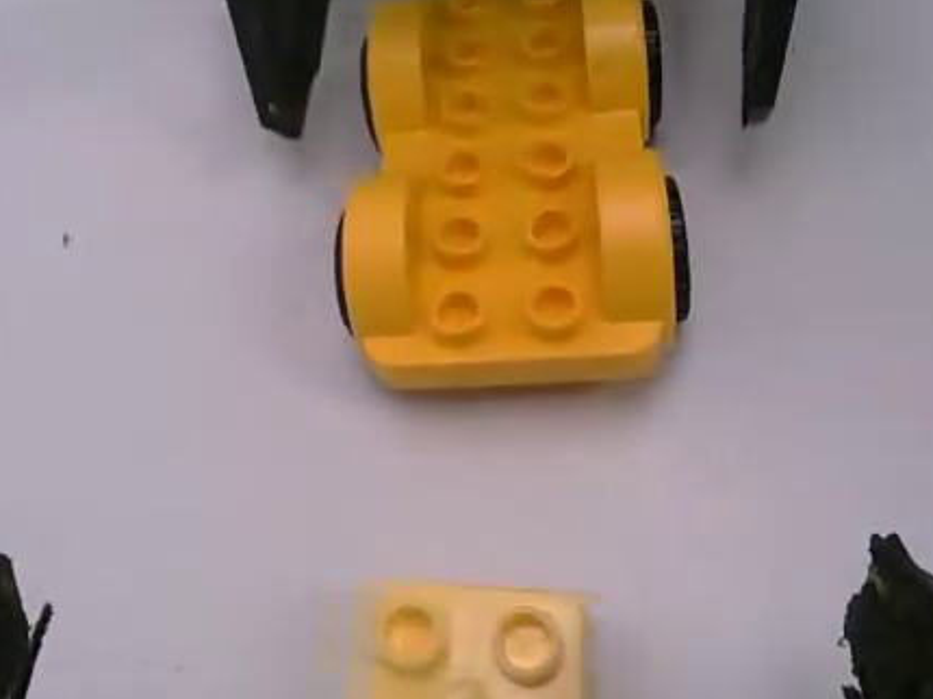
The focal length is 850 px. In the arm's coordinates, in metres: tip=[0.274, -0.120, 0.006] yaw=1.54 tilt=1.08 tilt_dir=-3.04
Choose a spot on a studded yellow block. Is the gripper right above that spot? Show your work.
Studded yellow block: at (469, 676)
Spot straight below the gripper: (481, 655)
Offset right in the image ≈ -0.002 m
Offset up in the image ≈ -0.002 m
Image right, in the arm's axes = (cos(yaw), sin(yaw)) = (cos(1.54), sin(1.54)) = (0.031, 1.000)
Image up, in the arm's axes = (-sin(yaw), cos(yaw)) = (-1.000, 0.031)
Move = offset right × image right + offset up × image up = -0.002 × (0.031, 1.000) + (-0.002) × (-1.000, 0.031) = (0.002, -0.002) m
Goal = tip + move = (0.274, -0.120) + (0.002, -0.002) = (0.276, -0.122) m
Distance to move = √(0.002² + (-0.002)²) = 0.003 m
Lined up (within 0.02 m)? 0.003 < 0.02, so yes
